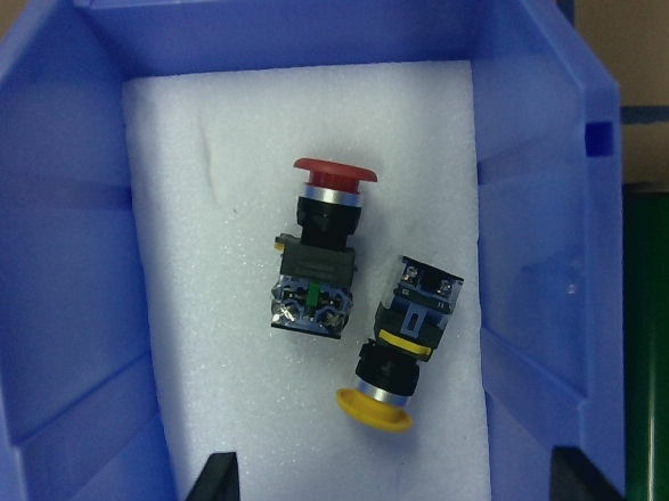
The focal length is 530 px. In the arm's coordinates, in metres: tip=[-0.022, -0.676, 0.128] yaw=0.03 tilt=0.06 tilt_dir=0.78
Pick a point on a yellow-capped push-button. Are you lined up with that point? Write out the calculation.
Yellow-capped push-button: pixel (400, 343)
Where the gripper would land: (369, 387)
Error right in the image: about 0.014 m
Error up in the image: about 0.022 m
Image right, in the arm's axes = (cos(yaw), sin(yaw)) = (cos(0.03), sin(0.03)) = (1.000, 0.030)
Image up, in the arm's axes = (-sin(yaw), cos(yaw)) = (-0.030, 1.000)
Move = error right * image right + error up * image up = 0.014 * (1.000, 0.030) + 0.022 * (-0.030, 1.000) = (0.013, 0.022) m
Goal = tip + move = (-0.022, -0.676) + (0.013, 0.022) = (-0.009, -0.654) m
Length of the move = sqrt(0.013^2 + 0.022^2) = 0.026 m
Lined up (within 0.02 m)? 0.026 >= 0.02, so no
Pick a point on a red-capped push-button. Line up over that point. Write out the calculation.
Red-capped push-button: pixel (318, 256)
Where the gripper would land: (369, 387)
Error right in the image: about -0.021 m
Error up in the image: about 0.062 m
Image right, in the arm's axes = (cos(yaw), sin(yaw)) = (cos(0.03), sin(0.03)) = (1.000, 0.030)
Image up, in the arm's axes = (-sin(yaw), cos(yaw)) = (-0.030, 1.000)
Move = error right * image right + error up * image up = -0.021 * (1.000, 0.030) + 0.062 * (-0.030, 1.000) = (-0.023, 0.061) m
Goal = tip + move = (-0.022, -0.676) + (-0.023, 0.061) = (-0.045, -0.615) m
Length of the move = sqrt((-0.023)^2 + 0.061^2) = 0.065 m
Lined up before moving (within 0.02 m)? 0.065 >= 0.02, so no
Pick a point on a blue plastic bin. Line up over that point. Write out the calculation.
Blue plastic bin: pixel (60, 285)
Where the gripper would land: (369, 387)
Error right in the image: about -0.116 m
Error up in the image: about 0.055 m
Image right, in the arm's axes = (cos(yaw), sin(yaw)) = (cos(0.03), sin(0.03)) = (1.000, 0.030)
Image up, in the arm's axes = (-sin(yaw), cos(yaw)) = (-0.030, 1.000)
Move = error right * image right + error up * image up = -0.116 * (1.000, 0.030) + 0.055 * (-0.030, 1.000) = (-0.118, 0.052) m
Goal = tip + move = (-0.022, -0.676) + (-0.118, 0.052) = (-0.140, -0.624) m
Length of the move = sqrt((-0.118)^2 + 0.052^2) = 0.129 m
Lined up before moving (within 0.02 m)? 0.129 >= 0.02, so no
